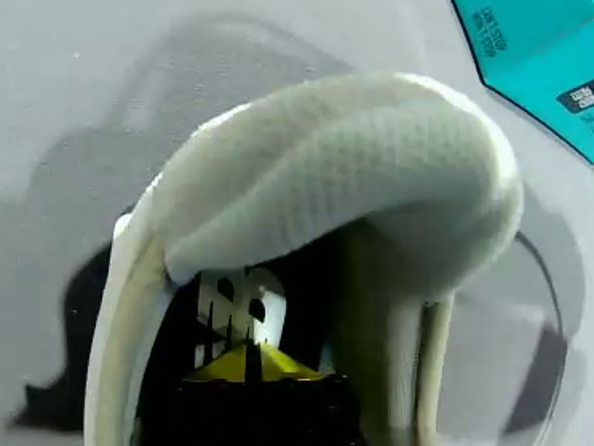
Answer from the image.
What's the depth to the spot at (3, 74)? No need to be exact.
106 mm

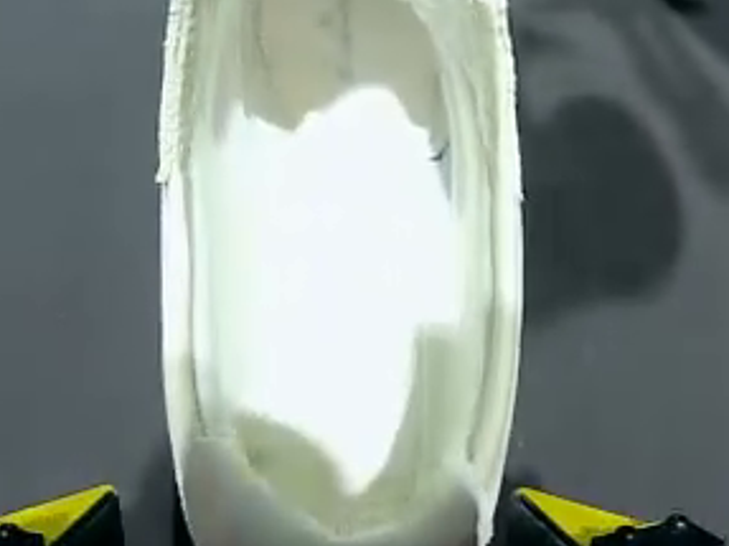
What's the depth to the white shoe near (346, 283)? No need to be exact.
180 mm

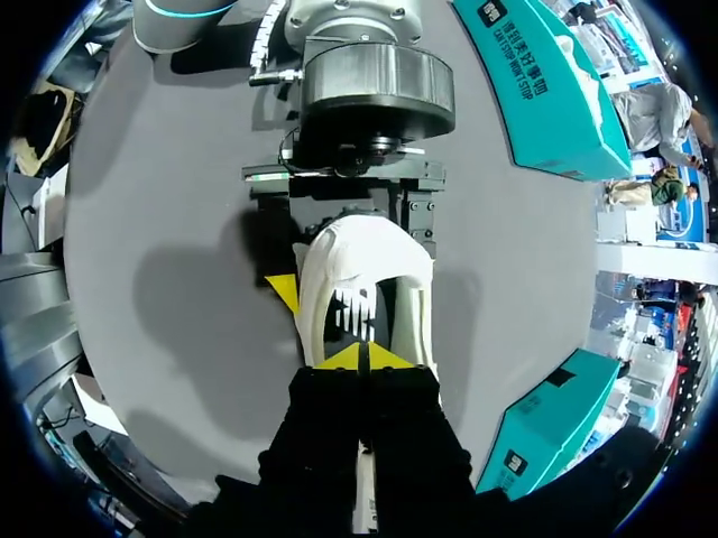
What's the depth to the spot at (247, 390)? No need to be exact.
188 mm

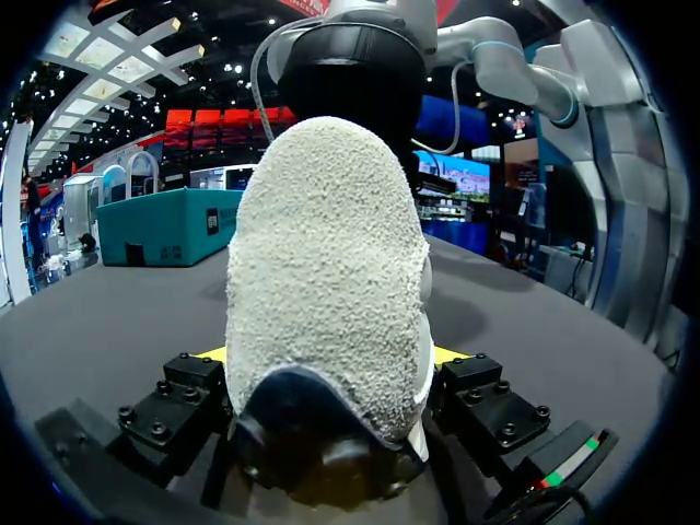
What's the depth to the teal shoebox near (164, 223)? No need to be exact.
324 mm

